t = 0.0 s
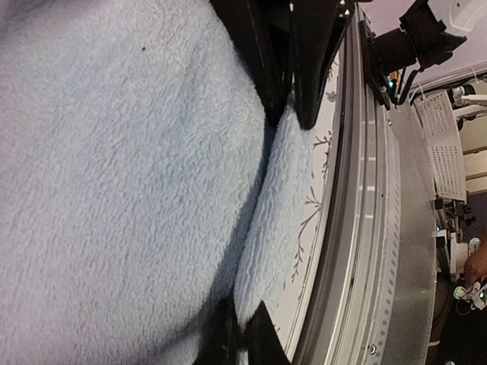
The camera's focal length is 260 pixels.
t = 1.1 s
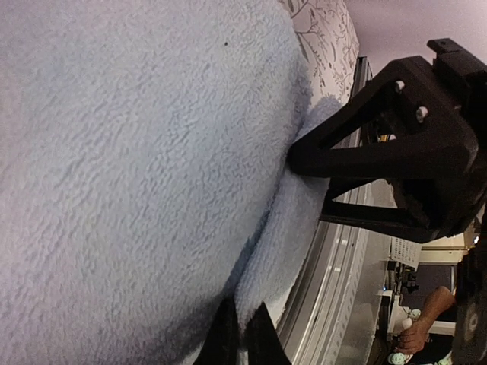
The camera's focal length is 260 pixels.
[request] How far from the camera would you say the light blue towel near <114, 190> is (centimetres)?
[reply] 5.5cm
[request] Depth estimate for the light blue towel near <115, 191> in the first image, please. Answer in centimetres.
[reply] 7.0cm
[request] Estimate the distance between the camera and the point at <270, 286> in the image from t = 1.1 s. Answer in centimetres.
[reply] 9.6cm
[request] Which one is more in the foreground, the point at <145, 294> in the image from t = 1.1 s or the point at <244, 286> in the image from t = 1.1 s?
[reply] the point at <145, 294> in the image from t = 1.1 s
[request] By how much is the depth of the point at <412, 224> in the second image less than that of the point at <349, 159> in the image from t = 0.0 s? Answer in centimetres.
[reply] 9.3cm
